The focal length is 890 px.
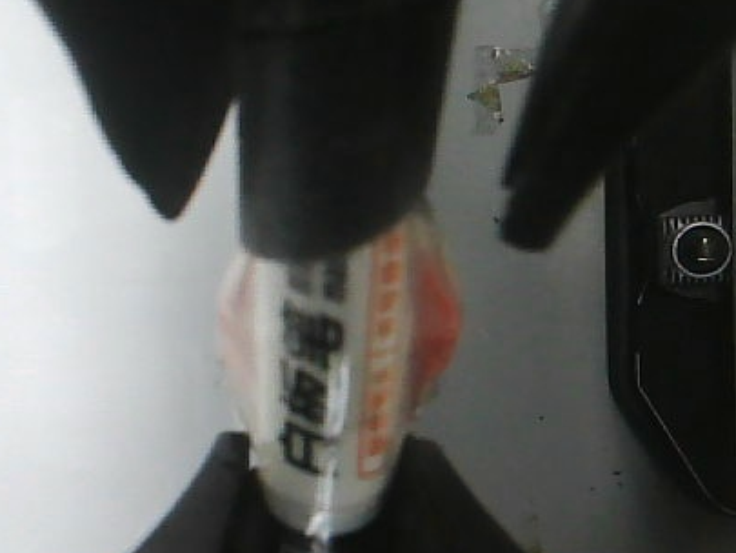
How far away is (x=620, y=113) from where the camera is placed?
3.31 inches

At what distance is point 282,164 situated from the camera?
86 millimetres

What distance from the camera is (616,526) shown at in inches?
40.00

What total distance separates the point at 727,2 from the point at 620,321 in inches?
36.54

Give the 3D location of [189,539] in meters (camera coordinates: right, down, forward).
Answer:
(-0.018, 0.027, 0.091)

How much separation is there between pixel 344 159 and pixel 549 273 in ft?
3.162

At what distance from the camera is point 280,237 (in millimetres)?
90

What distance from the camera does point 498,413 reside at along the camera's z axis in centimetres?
103.9

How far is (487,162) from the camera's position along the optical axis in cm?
103.6

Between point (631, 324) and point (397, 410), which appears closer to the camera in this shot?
point (397, 410)

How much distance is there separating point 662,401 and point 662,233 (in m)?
0.168

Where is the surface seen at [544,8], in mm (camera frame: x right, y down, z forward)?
(197, -301, 1024)

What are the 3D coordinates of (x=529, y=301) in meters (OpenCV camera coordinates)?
(0.185, 0.028, 1.031)

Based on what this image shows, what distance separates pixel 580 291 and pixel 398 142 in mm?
964

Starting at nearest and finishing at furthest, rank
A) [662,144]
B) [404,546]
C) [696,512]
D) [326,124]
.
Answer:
[326,124] → [404,546] → [662,144] → [696,512]

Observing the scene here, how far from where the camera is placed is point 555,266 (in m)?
1.026

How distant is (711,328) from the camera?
846 millimetres

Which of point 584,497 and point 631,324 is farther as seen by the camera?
point 584,497

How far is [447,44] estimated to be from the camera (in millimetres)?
88

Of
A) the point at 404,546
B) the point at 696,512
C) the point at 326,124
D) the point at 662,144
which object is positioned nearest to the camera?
the point at 326,124

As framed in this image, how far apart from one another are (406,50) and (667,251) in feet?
2.712

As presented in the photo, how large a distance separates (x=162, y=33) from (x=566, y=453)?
1.008 metres

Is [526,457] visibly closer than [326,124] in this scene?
No
